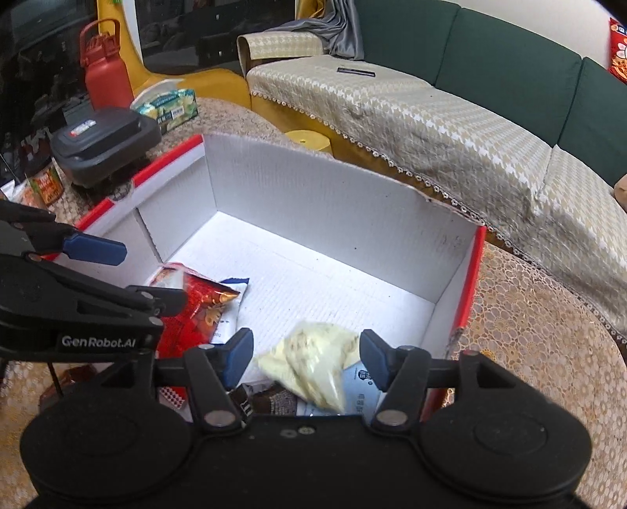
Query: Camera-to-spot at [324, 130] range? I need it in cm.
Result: 101.5 cm
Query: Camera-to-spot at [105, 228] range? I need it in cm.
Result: 20.7 cm
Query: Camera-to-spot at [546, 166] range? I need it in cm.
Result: 64.1 cm
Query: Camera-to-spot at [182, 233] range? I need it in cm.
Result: 30.2 cm
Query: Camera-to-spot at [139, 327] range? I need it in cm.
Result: 10.0 cm
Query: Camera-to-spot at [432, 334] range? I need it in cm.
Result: 20.5 cm
